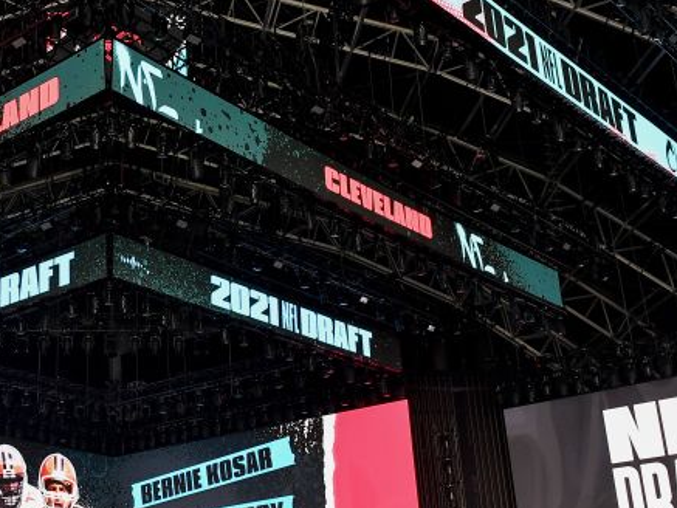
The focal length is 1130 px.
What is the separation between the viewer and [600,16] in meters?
21.0

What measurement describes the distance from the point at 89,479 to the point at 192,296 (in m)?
11.1

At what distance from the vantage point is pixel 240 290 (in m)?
20.4

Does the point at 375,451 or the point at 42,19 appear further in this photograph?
the point at 375,451

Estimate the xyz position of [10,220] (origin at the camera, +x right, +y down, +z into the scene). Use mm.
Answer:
(-5856, -585, 19633)

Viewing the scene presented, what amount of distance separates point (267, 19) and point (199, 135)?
24.3 feet

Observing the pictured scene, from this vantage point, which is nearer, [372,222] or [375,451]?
[372,222]

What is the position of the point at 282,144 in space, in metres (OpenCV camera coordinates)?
(-0.73, -1.44, 14.94)

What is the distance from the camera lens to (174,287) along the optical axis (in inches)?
755

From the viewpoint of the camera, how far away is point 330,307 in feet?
78.3

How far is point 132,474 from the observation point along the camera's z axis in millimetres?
29123

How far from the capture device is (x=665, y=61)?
23.0 meters

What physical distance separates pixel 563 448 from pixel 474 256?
30.5ft

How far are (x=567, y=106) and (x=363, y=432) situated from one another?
15.4 meters

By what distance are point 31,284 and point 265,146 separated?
597 centimetres

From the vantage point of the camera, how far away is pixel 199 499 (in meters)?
27.9

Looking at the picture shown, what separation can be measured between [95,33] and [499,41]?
227 inches

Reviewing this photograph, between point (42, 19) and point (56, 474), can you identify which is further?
point (56, 474)

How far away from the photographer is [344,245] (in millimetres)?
20755

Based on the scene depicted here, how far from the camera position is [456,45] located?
36.6 ft

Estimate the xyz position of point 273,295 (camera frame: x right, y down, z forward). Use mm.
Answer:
(-1215, 758, 21119)
